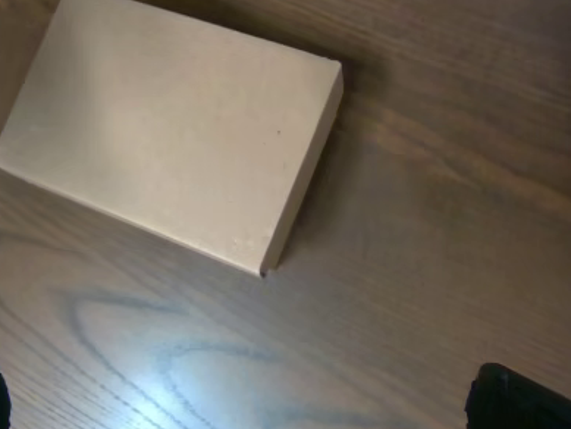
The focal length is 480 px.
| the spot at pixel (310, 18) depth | 40.5 cm |
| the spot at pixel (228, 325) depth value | 37.3 cm |
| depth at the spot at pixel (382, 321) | 36.5 cm |
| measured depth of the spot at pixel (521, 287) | 36.1 cm |
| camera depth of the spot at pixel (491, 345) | 35.7 cm |
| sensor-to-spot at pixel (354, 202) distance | 38.0 cm |
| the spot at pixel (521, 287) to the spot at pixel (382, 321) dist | 10.1 cm |
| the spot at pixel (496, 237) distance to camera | 36.8 cm |
